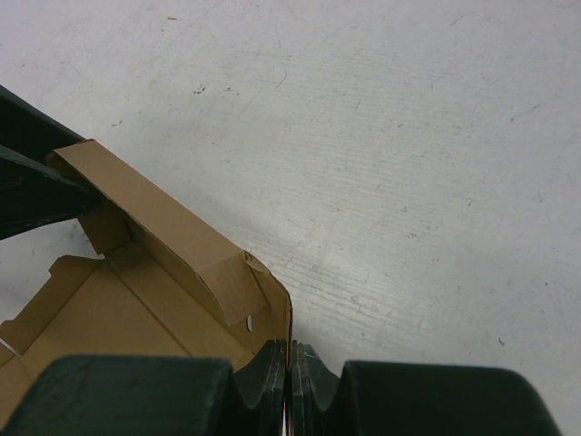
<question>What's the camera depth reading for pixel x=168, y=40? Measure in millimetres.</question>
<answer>around 340 millimeters</answer>
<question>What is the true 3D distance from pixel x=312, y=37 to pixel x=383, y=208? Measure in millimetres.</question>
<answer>around 169 millimeters</answer>
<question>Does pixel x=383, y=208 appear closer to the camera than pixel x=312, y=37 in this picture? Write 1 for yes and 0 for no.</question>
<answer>1</answer>
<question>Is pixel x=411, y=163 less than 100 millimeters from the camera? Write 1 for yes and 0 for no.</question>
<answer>0</answer>
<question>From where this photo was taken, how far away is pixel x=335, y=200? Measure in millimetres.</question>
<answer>around 231 millimeters</answer>
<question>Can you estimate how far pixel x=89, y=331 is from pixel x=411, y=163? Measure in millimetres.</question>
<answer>around 232 millimeters</answer>
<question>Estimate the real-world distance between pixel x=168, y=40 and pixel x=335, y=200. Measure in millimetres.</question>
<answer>around 242 millimeters</answer>
